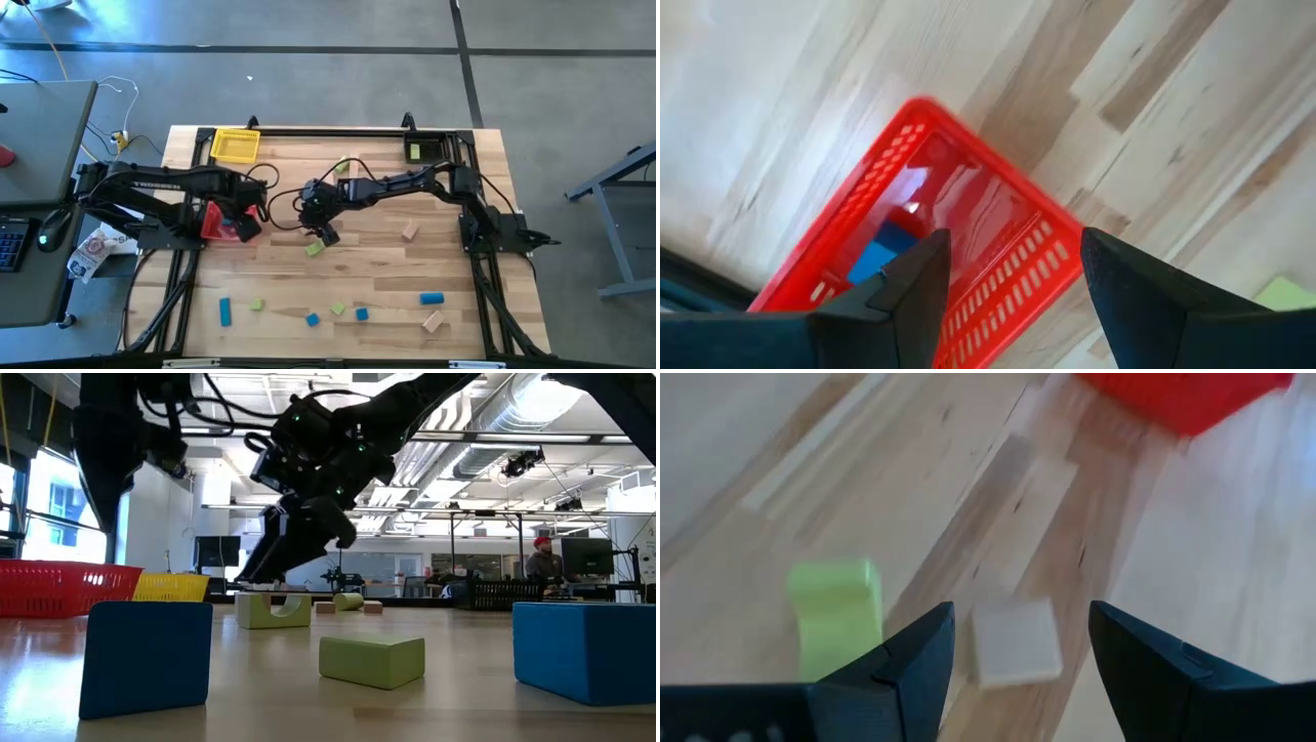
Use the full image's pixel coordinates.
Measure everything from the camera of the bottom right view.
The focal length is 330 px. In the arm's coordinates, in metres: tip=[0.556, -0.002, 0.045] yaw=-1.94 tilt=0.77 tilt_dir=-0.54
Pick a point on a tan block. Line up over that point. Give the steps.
Tan block: at (1016, 641)
Where the gripper would land: (1000, 637)
Offset right in the picture ≈ 0.007 m
Offset up in the picture ≈ -0.002 m
Picture right, in the arm's axes = (cos(yaw), sin(yaw)) = (cos(-1.94), sin(-1.94)) = (-0.361, -0.933)
Picture up, in the arm's axes = (-sin(yaw), cos(yaw)) = (0.933, -0.361)
Move = offset right * picture right + offset up * picture up = 0.007 * (-0.361, -0.933) + (-0.002) * (0.933, -0.361) = (-0.004, -0.006) m
New position = tip + move = (0.556, -0.002) + (-0.004, -0.006) = (0.552, -0.008) m
Distance to move = sqrt((-0.004)^2 + (-0.006)^2) = 0.007 m
Lined up to begin with (within 0.02 m)? 0.007 < 0.02, so yes
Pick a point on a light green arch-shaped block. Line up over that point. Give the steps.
Light green arch-shaped block: at (836, 614)
Where the gripper would land: (1000, 637)
Offset right in the picture ≈ -0.067 m
Offset up in the picture ≈ 0.003 m
Picture right, in the arm's axes = (cos(yaw), sin(yaw)) = (cos(-1.94), sin(-1.94)) = (-0.361, -0.933)
Picture up, in the arm's axes = (-sin(yaw), cos(yaw)) = (0.933, -0.361)
Move = offset right * picture right + offset up * picture up = -0.067 * (-0.361, -0.933) + 0.003 * (0.933, -0.361) = (0.027, 0.061) m
New position = tip + move = (0.556, -0.002) + (0.027, 0.061) = (0.583, 0.059) m
Distance to move = sqrt(0.027^2 + 0.061^2) = 0.067 m
Lined up to begin with (within 0.02 m)? 0.067 >= 0.02, so no
